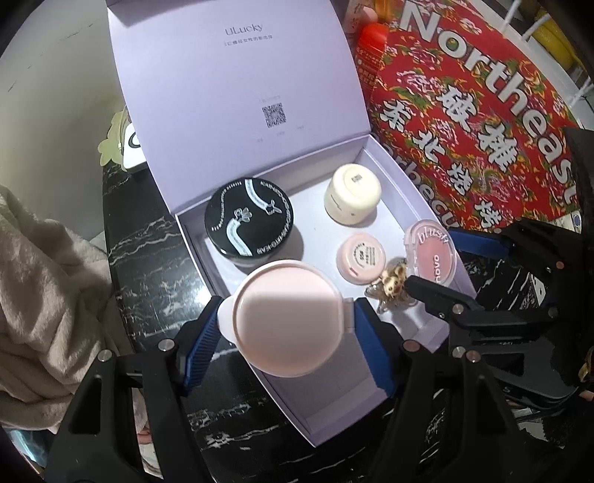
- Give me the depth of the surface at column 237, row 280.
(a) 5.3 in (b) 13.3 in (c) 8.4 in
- c
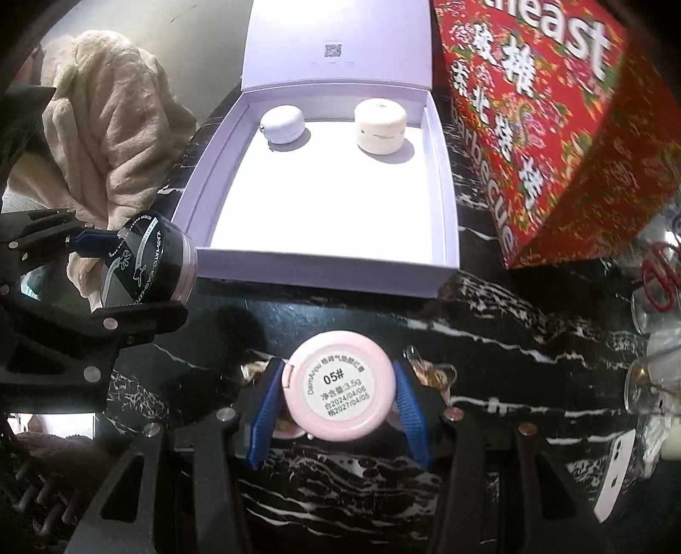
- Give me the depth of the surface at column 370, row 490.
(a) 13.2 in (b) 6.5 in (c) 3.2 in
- b
